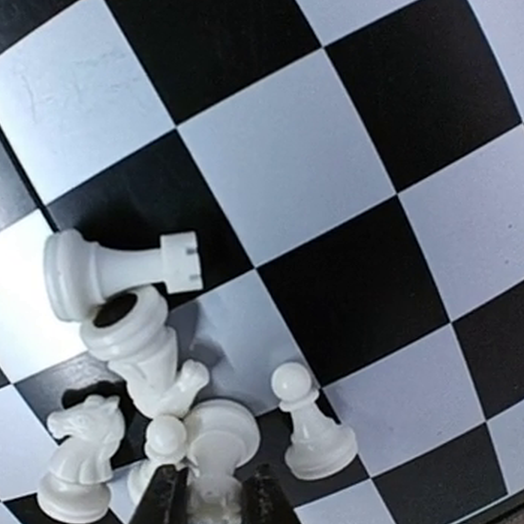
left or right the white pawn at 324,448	Right.
